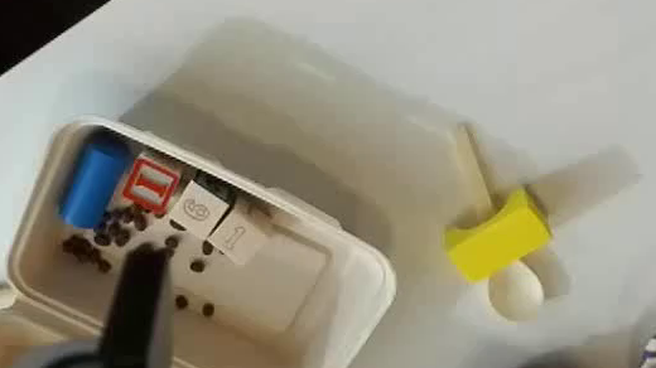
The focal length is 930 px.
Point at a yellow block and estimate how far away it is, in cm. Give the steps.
Position in the image: (490, 246)
Edges: (453, 262), (540, 211)
Size in pixels = sqrt((540 - 453)^2 + (262 - 211)^2) = 101 px
Actual size: about 6.3 cm
Depth = focal length * actual size / size in pixels = 930 * 6.3 / 101 = 58.0 cm
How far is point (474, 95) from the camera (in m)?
0.58
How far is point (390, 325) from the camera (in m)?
0.66
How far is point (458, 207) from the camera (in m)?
0.61
